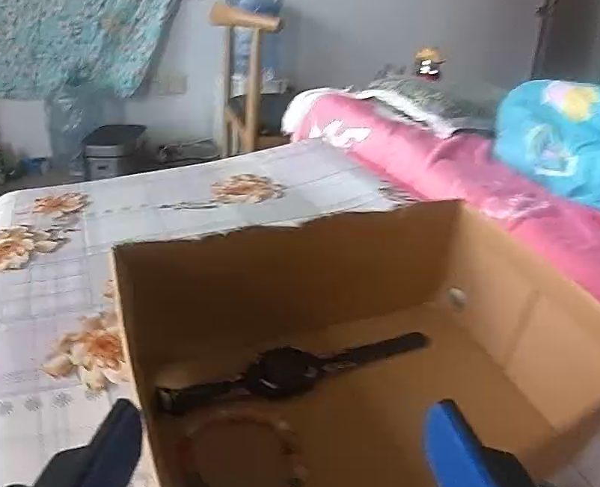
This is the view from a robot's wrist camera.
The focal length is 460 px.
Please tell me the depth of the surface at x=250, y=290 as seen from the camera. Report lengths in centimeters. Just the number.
35.4
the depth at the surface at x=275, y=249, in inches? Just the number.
13.8
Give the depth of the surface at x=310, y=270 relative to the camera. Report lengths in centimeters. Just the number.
36.9
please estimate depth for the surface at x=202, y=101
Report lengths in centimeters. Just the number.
210.7
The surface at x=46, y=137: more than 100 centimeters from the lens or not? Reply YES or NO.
YES.
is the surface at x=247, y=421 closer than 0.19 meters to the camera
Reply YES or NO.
NO.
